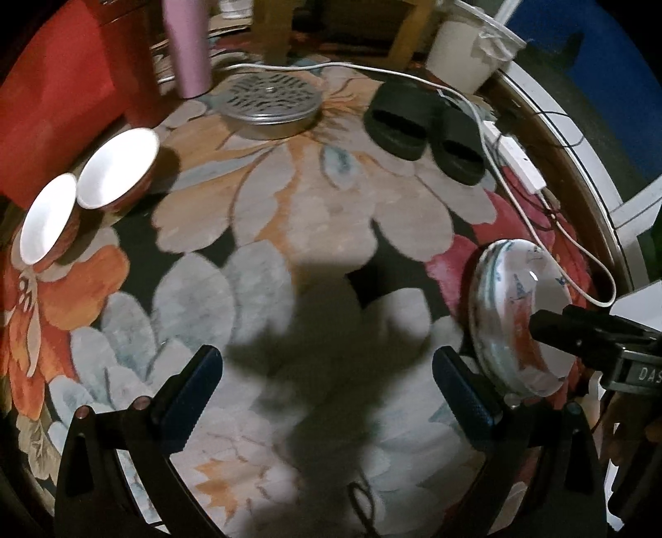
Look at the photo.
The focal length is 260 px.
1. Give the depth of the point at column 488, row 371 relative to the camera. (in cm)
20.8 cm
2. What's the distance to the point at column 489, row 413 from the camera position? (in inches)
2.4 in
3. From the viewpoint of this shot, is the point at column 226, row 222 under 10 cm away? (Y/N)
N
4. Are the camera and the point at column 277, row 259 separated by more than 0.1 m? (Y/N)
Y
